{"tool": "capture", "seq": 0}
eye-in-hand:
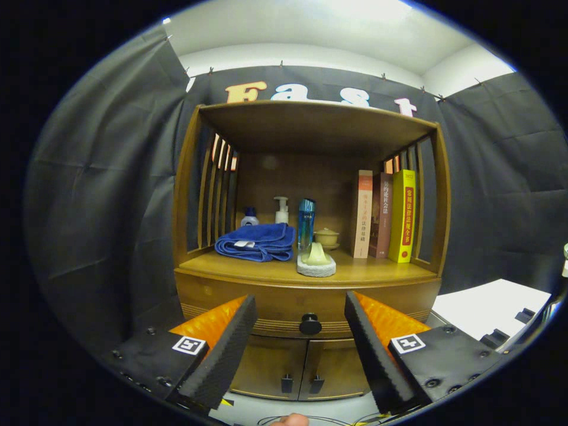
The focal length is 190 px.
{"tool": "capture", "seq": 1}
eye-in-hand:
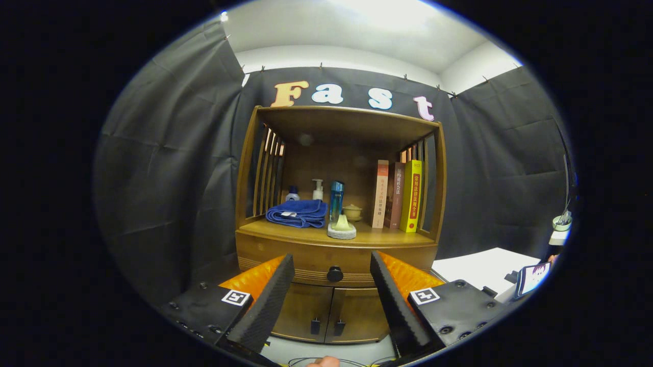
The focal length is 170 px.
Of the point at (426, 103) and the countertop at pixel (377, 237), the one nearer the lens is the countertop at pixel (377, 237).
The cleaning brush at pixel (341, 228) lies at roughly 41.8 centimetres from the camera.
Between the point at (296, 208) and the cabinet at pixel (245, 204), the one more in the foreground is the cabinet at pixel (245, 204).
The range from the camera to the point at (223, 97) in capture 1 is 84.6 centimetres.
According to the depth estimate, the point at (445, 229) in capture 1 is 105.0 centimetres from the camera.
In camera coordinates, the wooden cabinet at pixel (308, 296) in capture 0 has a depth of 30.4 centimetres.
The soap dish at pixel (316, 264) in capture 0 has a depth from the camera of 34.4 centimetres.
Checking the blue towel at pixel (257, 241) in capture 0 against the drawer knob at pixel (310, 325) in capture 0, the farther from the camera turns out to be the blue towel.
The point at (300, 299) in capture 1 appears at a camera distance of 36.4 centimetres.
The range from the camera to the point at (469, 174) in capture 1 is 108.6 centimetres.
